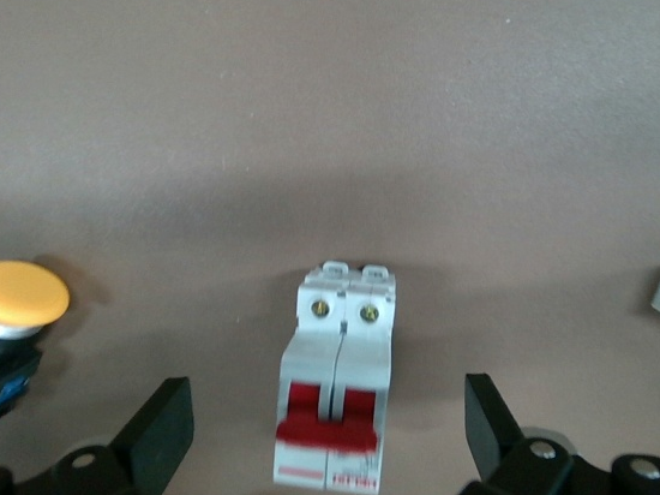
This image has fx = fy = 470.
Q: Tell me which way, left or right, the TCP should go for the yellow-capped button.
A: Left
Q: How far is it, along the gripper's heading, from the fingertips to the yellow-capped button? Report lengths in mm.
A: Around 30 millimeters
Q: What's the fingertip-to-target distance if the target is the rigid circuit breaker? Report lengths in mm.
A: Around 17 millimeters
Q: Q: Based on the wrist camera image, which vertical direction must the end effector shift to point directly at the yellow-capped button?
A: Up
